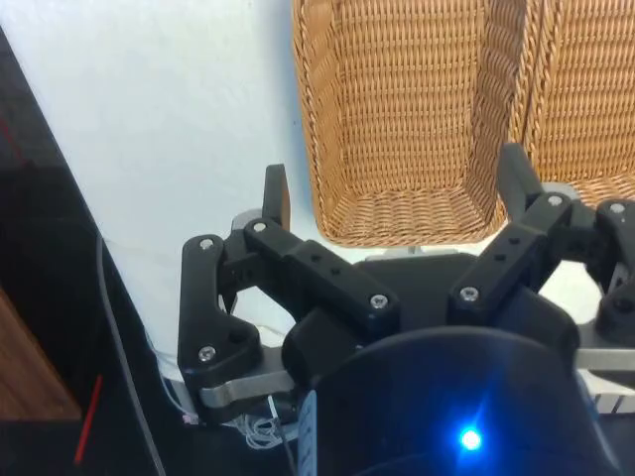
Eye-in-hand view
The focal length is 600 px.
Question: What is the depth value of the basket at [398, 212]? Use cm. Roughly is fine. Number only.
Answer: 66

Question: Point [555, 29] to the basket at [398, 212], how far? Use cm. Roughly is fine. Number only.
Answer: 25

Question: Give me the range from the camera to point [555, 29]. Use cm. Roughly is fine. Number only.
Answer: 48

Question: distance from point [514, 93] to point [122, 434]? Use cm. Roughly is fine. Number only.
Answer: 93

